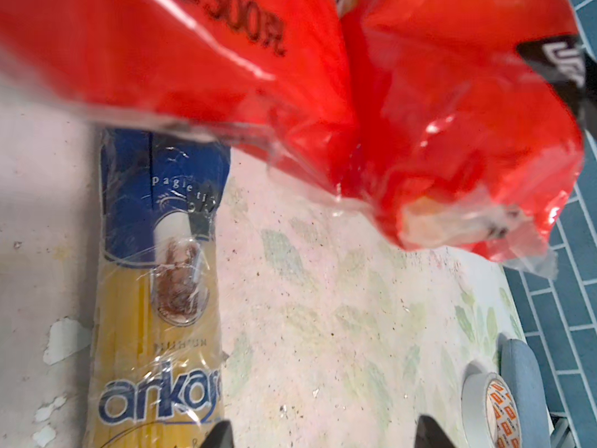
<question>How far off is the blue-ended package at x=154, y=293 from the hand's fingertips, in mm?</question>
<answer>123 mm</answer>
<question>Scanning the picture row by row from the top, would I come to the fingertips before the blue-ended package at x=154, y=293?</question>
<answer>nope</answer>
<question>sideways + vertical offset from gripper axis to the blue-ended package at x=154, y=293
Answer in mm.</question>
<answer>left 83 mm, then down 29 mm</answer>
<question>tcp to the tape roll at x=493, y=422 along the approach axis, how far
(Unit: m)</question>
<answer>0.205 m</answer>
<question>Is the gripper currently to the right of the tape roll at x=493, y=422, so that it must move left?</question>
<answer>nope</answer>
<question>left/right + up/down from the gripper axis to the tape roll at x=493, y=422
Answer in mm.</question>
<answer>right 185 mm, then down 290 mm</answer>
